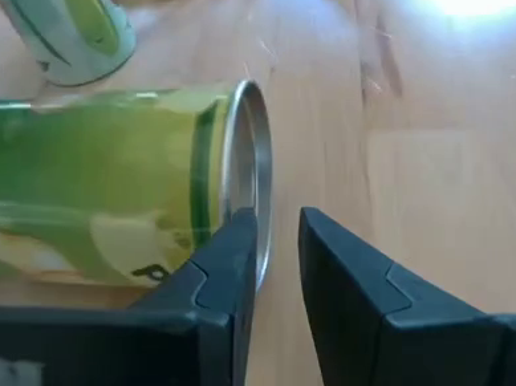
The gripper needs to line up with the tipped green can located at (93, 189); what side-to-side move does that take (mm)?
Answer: 48 mm left
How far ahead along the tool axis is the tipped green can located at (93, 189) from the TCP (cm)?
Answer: About 0.8 cm
